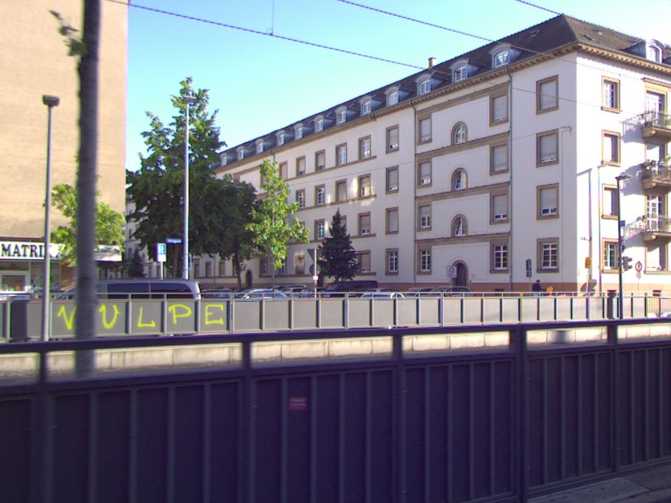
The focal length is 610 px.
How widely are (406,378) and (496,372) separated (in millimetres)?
1652

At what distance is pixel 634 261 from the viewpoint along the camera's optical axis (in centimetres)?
3486

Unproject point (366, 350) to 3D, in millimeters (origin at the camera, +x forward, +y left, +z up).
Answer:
(12417, -659, -1962)

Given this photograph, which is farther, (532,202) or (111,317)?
(532,202)

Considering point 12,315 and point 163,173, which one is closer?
point 12,315

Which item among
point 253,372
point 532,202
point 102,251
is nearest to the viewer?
point 253,372

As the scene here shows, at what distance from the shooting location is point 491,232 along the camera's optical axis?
39.5 meters

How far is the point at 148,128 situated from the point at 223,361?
3135 cm

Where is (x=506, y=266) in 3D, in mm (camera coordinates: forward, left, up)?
(38415, -11088, -932)

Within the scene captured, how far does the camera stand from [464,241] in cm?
4154

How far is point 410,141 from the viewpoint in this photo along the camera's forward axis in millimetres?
46589

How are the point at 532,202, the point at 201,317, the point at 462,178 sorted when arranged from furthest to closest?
the point at 462,178, the point at 532,202, the point at 201,317

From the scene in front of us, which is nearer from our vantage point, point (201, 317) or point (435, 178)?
point (201, 317)

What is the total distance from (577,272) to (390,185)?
18037 millimetres

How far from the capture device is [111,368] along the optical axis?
1028 cm

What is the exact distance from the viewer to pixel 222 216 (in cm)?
3895

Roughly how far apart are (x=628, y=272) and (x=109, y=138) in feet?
100

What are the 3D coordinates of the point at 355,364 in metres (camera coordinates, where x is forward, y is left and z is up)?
(10.88, -0.38, -1.96)

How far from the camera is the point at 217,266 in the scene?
76414 millimetres

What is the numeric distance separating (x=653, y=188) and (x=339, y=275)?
88.2 feet

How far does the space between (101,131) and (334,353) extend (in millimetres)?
23886

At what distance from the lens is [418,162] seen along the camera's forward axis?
4611 cm

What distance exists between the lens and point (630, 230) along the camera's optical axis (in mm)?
36519
